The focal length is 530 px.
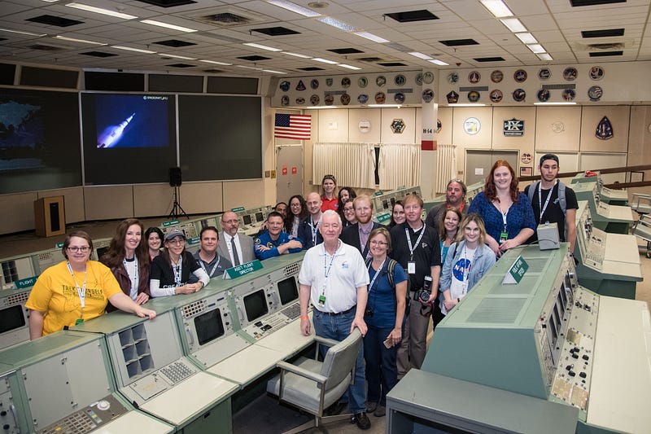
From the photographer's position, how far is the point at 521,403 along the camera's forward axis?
2357 millimetres

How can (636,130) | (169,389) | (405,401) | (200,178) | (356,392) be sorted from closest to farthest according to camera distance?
(405,401) → (169,389) → (356,392) → (636,130) → (200,178)

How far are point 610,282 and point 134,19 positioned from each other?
6161 millimetres

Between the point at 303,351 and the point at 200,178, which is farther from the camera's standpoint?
the point at 200,178

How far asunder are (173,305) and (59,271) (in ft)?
2.34

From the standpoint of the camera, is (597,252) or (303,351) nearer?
(303,351)

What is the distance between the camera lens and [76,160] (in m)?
12.0

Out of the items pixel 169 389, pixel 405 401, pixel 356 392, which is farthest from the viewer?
pixel 356 392

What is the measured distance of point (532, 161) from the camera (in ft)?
40.3

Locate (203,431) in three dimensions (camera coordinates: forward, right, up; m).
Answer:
(3.06, -0.70, -1.24)

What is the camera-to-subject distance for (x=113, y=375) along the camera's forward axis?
3033 mm

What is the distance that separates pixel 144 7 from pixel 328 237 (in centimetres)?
400

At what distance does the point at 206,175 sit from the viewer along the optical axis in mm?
13391

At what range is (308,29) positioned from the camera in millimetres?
7184

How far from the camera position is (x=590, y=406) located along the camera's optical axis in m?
2.43

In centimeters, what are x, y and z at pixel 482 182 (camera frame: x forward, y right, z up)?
(1138, 337, 73)

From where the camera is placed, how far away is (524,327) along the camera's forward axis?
2398 mm

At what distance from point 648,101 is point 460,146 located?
4158 mm

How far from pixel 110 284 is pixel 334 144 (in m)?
11.8

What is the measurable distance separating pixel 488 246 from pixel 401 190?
18.5 ft

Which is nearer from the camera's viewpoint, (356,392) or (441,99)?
(356,392)

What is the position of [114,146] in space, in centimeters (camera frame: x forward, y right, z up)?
(1234, -491, 163)

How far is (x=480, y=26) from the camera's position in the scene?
686 centimetres
